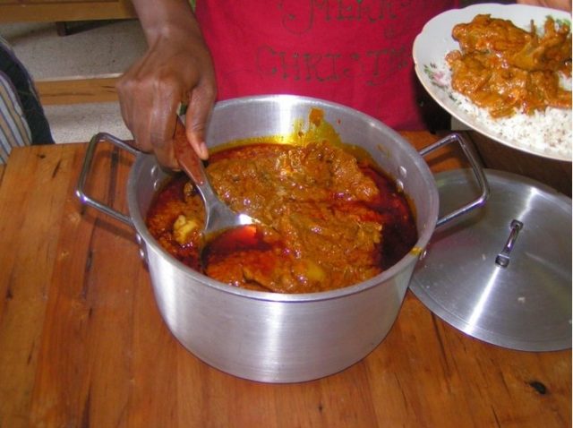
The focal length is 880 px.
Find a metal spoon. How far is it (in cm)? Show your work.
Pixel: (205, 188)
Edge pixels: (177, 117), (228, 228)
Apparent size = sqrt((228 - 177)^2 + (228 - 117)^2) = 122 px
Actual size: about 12.2 cm
Distance from the camera = focal length * actual size / apparent size = 880 * 12.2 / 122 = 88.0 cm
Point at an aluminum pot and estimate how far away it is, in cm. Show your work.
Pixel: (285, 317)
Edge pixels: (170, 328), (464, 145)
Apparent size = sqrt((464 - 170)^2 + (328 - 145)^2) = 346 px
Actual size: about 30.9 cm
Distance from the camera = focal length * actual size / apparent size = 880 * 30.9 / 346 = 78.6 cm
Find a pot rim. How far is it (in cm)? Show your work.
Pixel: (299, 296)
Edge pixels: (135, 224), (436, 205)
Apparent size = sqrt((436 - 135)^2 + (224 - 205)^2) = 302 px
Actual size: about 25.5 cm
Distance from the camera = focal length * actual size / apparent size = 880 * 25.5 / 302 = 74.3 cm
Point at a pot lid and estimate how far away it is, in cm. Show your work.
Pixel: (501, 262)
Edge pixels: (469, 171), (525, 350)
Apparent size = sqrt((525 - 469)^2 + (350 - 171)^2) = 188 px
Actual size: about 19.4 cm
Distance from the camera = focal length * actual size / apparent size = 880 * 19.4 / 188 = 90.8 cm
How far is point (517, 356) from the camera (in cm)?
86.3
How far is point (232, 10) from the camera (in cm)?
102.8
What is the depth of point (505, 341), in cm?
86.6
